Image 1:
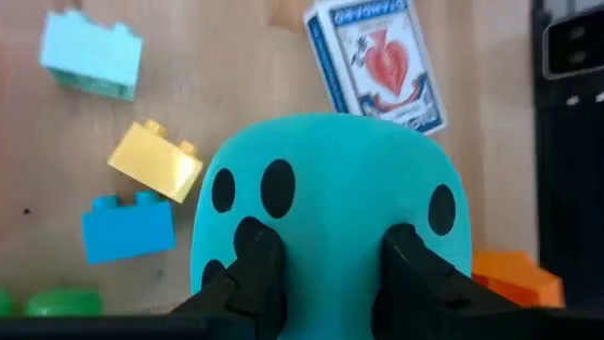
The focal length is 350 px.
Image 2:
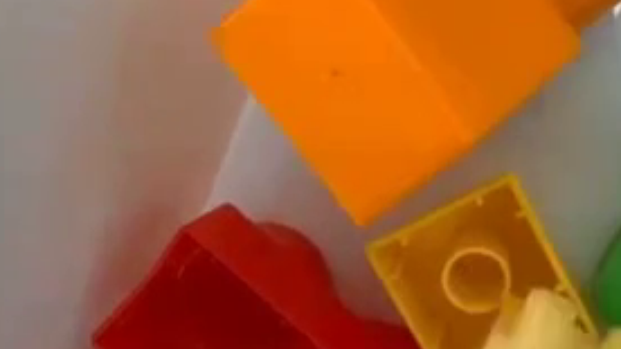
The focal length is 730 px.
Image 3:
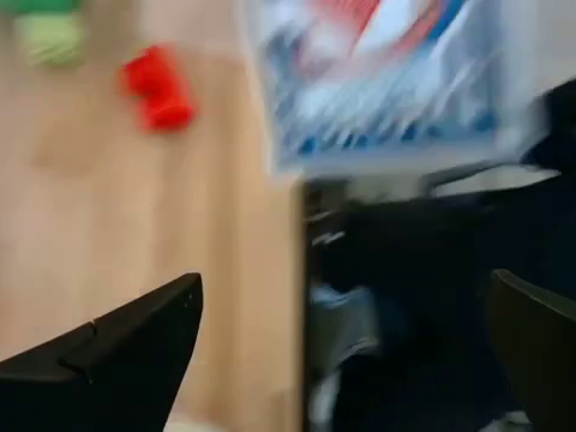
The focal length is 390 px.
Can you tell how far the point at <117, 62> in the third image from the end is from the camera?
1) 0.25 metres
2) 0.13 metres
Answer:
2
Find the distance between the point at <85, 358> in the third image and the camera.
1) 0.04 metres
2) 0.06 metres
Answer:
2
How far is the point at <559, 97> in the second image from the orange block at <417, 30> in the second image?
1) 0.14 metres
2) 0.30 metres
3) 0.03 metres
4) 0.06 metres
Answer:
4
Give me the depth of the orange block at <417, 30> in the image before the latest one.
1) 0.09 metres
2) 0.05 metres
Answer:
1
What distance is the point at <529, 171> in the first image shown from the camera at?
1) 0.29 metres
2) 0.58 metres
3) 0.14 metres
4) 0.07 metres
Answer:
1
